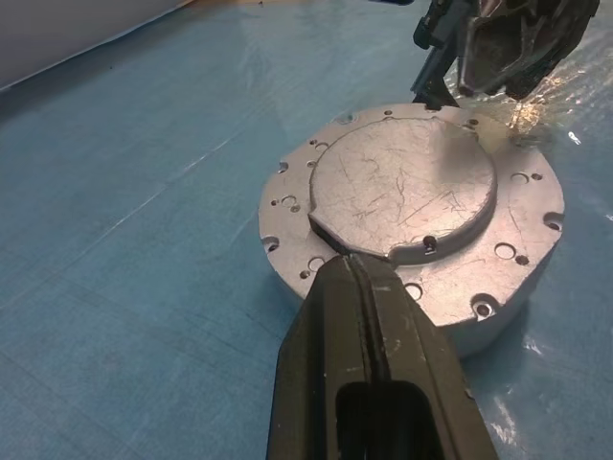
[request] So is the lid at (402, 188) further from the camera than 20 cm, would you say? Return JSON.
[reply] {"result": false}
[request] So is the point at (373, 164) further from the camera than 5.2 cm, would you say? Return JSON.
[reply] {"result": true}
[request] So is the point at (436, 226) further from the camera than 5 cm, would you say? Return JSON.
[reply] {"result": true}
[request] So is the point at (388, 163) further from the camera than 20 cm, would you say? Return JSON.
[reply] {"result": false}
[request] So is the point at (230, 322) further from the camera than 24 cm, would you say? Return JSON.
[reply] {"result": false}
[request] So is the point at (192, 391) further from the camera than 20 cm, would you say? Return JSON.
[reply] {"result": false}
